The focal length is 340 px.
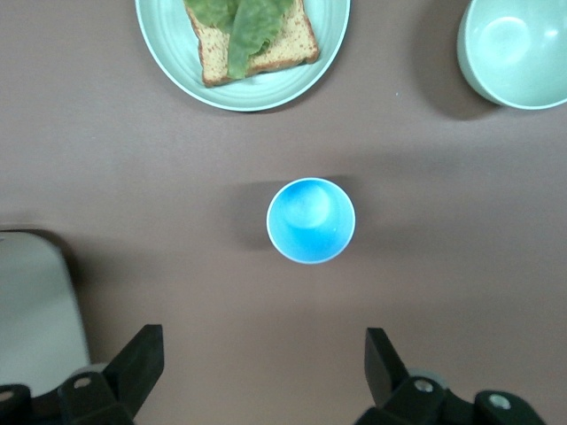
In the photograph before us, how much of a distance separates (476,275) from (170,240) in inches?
13.96

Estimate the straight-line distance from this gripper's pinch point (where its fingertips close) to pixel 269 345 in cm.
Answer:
26.7

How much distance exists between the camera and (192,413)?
432 mm

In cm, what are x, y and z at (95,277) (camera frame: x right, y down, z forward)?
(-22.1, 7.1, 39.5)

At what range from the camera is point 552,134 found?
0.366 m

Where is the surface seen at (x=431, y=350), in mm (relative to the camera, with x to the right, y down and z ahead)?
(176, 163, 416)

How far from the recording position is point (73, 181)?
1.222ft

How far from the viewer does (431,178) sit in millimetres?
375

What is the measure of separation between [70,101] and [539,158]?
0.505 metres

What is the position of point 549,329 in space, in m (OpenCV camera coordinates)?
(0.318, 0.137, 0.411)

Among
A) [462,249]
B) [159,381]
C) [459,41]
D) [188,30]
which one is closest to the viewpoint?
[459,41]

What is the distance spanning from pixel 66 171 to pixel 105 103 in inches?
3.41

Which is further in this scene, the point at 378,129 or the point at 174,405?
the point at 174,405

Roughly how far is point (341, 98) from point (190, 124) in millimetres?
161

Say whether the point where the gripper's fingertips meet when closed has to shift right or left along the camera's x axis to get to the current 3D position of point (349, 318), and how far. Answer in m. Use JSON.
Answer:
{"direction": "right", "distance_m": 0.085}

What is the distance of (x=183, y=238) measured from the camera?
387mm

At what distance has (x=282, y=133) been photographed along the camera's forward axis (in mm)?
365

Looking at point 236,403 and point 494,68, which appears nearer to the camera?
point 494,68

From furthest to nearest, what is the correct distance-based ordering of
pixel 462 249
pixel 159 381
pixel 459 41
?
pixel 159 381 > pixel 462 249 > pixel 459 41

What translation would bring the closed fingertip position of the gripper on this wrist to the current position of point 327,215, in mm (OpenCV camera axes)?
(55, -63, 211)

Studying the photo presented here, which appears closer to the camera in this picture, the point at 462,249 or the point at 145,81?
the point at 145,81

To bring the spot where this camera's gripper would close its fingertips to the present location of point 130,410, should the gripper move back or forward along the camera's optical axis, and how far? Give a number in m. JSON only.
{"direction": "back", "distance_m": 0.042}

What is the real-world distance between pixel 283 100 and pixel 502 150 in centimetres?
24.4

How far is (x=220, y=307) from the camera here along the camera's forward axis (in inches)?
15.89

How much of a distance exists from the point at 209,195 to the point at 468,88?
297 millimetres

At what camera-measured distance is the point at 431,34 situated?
346mm

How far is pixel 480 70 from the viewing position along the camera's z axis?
0.345 m
